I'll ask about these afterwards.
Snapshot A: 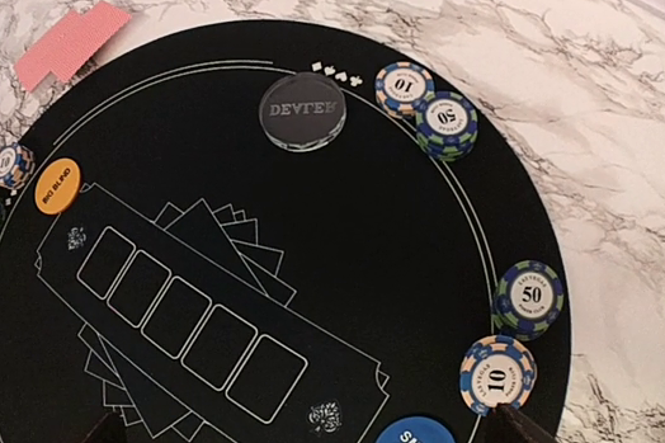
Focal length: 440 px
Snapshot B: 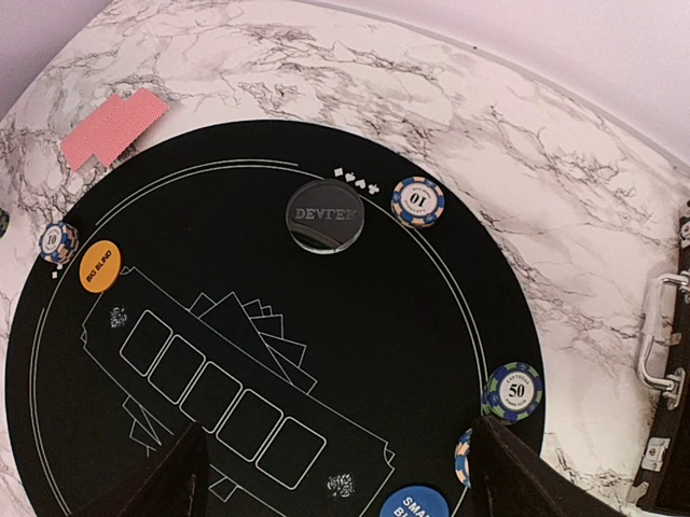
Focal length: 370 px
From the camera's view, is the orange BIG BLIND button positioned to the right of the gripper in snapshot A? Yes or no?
no

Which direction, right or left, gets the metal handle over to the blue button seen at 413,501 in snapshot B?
left

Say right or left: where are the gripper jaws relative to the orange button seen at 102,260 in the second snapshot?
right

